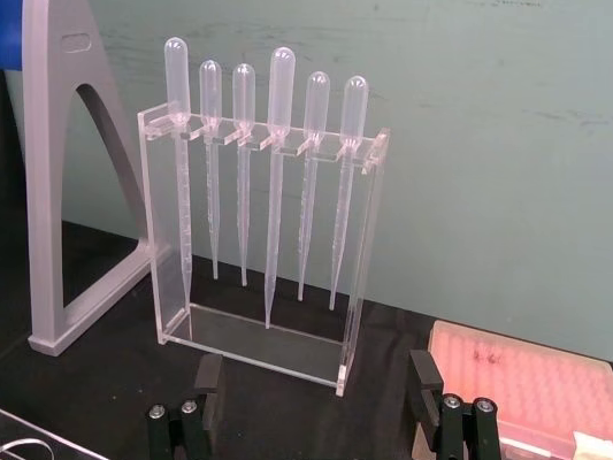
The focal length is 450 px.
Question: 91 centimeters: is the spot at column 420, row 114 farther than that from the camera?
Answer: No

Question: Quick one: depth of the spot at column 465, row 94, in cm? Digits only.
Answer: 60.1

Question: Give me the range from the camera to the spot at column 343, row 389. Report lengths in cm. Digits only.
Answer: 34.6

Question: Need depth of the spot at column 183, row 297 from the camera. Report lengths in cm. Digits only.
Answer: 38.1

Question: Check if the spot at column 483, row 51 is closer to camera than the spot at column 206, row 76.
Answer: No

Question: Range to the spot at column 96, row 136, in cm? Digits only.
Answer: 85.8

